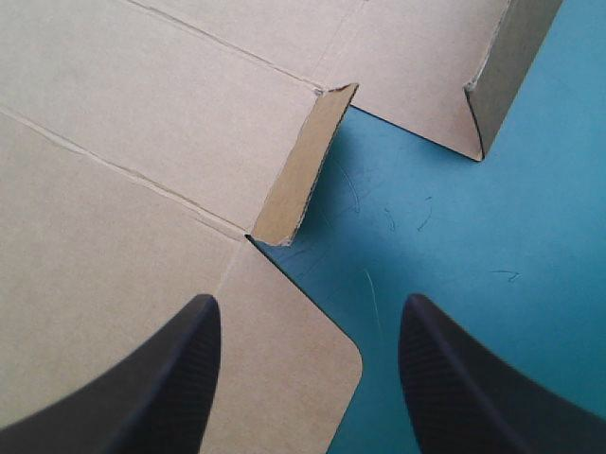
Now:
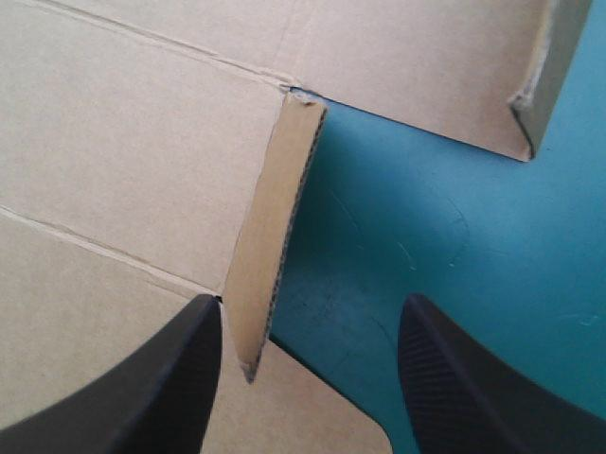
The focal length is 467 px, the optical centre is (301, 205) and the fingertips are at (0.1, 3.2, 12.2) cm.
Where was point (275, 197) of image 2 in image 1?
[306, 158]
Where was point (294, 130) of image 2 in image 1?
[326, 110]
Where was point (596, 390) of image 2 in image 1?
[514, 331]
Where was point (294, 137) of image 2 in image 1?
[325, 115]
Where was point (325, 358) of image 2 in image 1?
[320, 290]
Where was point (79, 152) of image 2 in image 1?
[159, 119]
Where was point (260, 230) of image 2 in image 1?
[292, 178]
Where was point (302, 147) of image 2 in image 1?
[332, 120]
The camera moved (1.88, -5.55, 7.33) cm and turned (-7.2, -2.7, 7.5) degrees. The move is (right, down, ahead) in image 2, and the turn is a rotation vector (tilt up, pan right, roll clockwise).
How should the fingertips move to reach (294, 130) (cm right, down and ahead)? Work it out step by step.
Same point in image 1: (326, 110)
Lens distortion: small
With the camera's turn undone = (326, 110) rotated by (7.2, 2.7, -7.5) degrees = (332, 43)
Parallax in y = 43 - 130 = -87 px
Pixels from centre = 43 - 205 = -162 px
Depth = (focal length · move down - pixels from centre · move ahead) / parallax = (467 · (-5.55) - (-162) · 7.33) / (-87) = (-2591.85 - (-1187.46)) / (-87) = -1404.39 / (-87) = 16.1 cm
Right of the camera = (x - centre x) · depth / focal length = (294 - 301) · 16.1 / 467 = -0.2 cm
Down from the camera = (y - centre y) · depth / focal length = (130 - 205) · 16.1 / 467 = -2.6 cm
From the fingertips = (right, down, depth) - fingertips = (-0.2, -2.6, 16.1) - (0.1, 3.2, 12.2) = (-0.3, -5.8, 3.9) cm
Would closing now pinch that exact spot? no
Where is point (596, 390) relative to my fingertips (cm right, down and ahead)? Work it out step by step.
Same point in image 1: (514, 331)
Lens distortion: small
With the camera's turn undone = (514, 331) rotated by (7.2, 2.7, -7.5) degrees = (547, 242)
Parallax in y = 242 - 390 = -148 px
Pixels from centre = 242 - 205 = 37 px
Depth = (focal length · move down - pixels from centre · move ahead) / parallax = (467 · (-5.55) - 37 · 7.33) / (-148) = (-2591.85 - 271.21) / (-148) = -2863.06 / (-148) = 19.3 cm
Right of the camera ≈ 12.0 cm
Down from the camera ≈ 7.6 cm
From the fingertips = (right, down, depth) - fingertips = (12.0, 7.6, 19.3) - (0.1, 3.2, 12.2) = (11.9, 4.4, 7.1) cm
Would closing now pinch that exact spot? no
